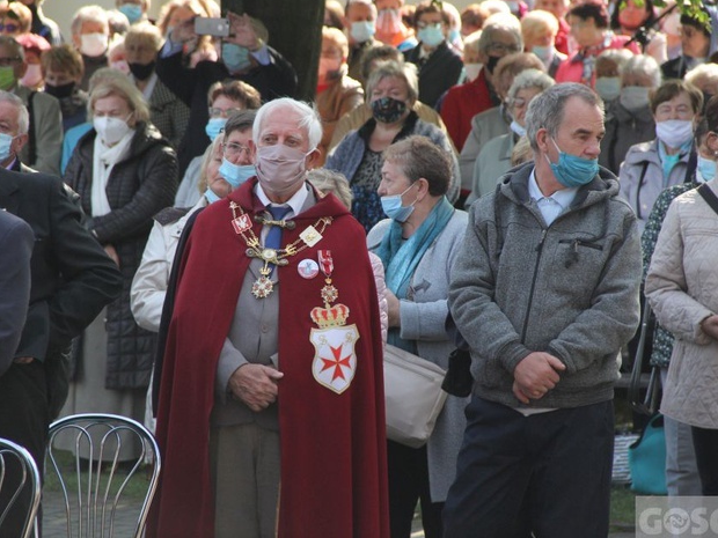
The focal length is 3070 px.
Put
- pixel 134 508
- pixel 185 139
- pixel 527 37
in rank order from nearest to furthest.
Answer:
pixel 134 508 → pixel 185 139 → pixel 527 37

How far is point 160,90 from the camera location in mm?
22589

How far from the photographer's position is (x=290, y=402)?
34.1ft

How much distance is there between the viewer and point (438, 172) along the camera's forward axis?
13.7m

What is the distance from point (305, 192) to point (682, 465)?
3560 millimetres

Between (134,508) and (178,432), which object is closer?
(178,432)

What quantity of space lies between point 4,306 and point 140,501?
27.3 ft

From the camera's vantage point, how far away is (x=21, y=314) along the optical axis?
957 centimetres

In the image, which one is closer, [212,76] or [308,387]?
[308,387]

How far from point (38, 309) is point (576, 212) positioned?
213 cm

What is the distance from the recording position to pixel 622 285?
11.1 m

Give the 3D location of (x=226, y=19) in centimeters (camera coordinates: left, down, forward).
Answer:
(86, -162, 1989)

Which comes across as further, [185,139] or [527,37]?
[527,37]

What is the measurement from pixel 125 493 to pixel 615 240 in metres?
7.38

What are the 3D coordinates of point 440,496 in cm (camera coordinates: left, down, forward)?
(-34, 96, 1291)

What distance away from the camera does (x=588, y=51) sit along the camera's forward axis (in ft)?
81.2

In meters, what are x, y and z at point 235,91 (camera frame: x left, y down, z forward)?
(0.72, -1.03, 17.83)

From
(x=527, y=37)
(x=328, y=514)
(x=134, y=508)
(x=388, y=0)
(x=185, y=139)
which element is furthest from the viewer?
(x=388, y=0)

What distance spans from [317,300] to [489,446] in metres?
1.15

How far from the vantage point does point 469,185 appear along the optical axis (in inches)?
814

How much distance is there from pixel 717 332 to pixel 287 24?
8.37 meters

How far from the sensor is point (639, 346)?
14690 millimetres

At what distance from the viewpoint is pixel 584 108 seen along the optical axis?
37.7ft
